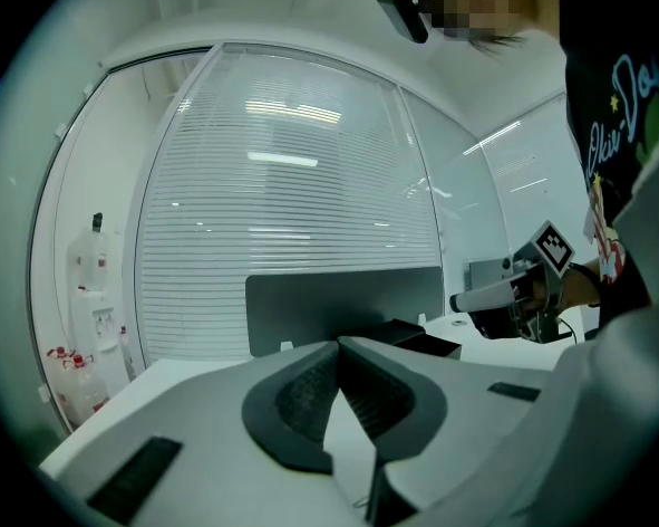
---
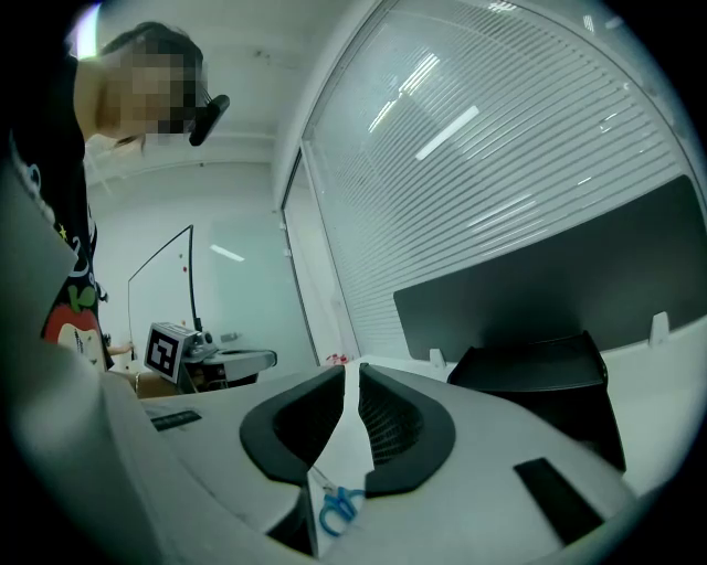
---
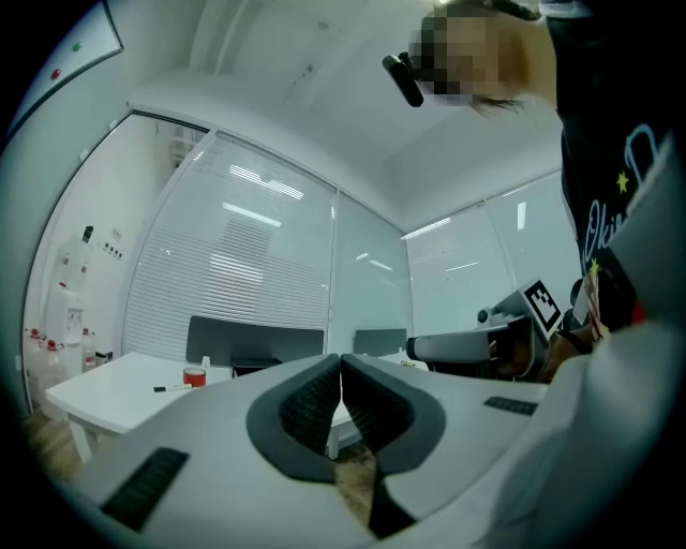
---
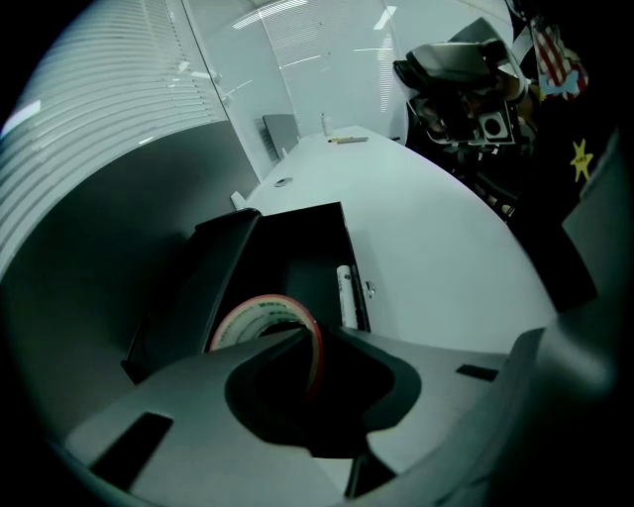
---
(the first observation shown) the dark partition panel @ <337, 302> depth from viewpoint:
0.511 meters
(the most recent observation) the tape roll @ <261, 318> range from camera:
0.125 meters
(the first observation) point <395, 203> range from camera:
0.675 meters
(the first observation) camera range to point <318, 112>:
0.592 meters
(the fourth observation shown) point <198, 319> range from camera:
0.104 meters
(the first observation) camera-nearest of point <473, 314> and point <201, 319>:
point <473, 314>
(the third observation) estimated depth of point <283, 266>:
1.033 meters
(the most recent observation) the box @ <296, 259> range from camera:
0.219 meters
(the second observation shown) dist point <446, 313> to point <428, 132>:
0.511 meters
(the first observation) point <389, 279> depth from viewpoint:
0.584 meters
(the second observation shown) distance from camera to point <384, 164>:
0.516 meters
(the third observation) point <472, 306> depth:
1.378 meters
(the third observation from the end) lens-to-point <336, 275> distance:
0.889 meters
